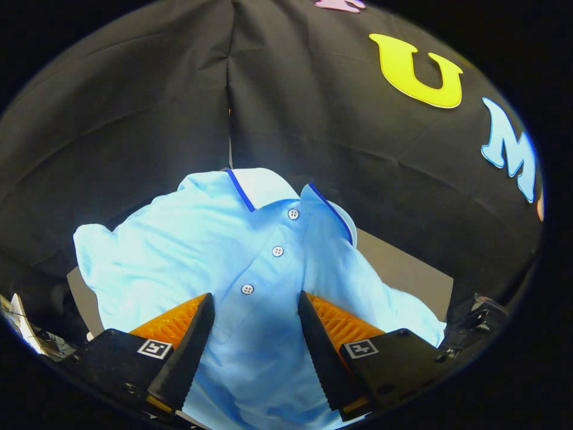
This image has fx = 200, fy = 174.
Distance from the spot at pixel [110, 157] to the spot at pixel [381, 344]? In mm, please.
689
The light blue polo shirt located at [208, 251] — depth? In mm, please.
154
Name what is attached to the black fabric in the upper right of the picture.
Colourful letter cutouts
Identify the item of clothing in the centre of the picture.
It is a light blue polo shirt with three buttons.
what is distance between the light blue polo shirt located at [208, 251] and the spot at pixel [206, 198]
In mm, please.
66
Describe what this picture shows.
A fisheye view from a gripper with two black and orange fingers shows a light blue polo shirt with dark blue collar trim laid out in front of black fabric decorated with colourful letters.
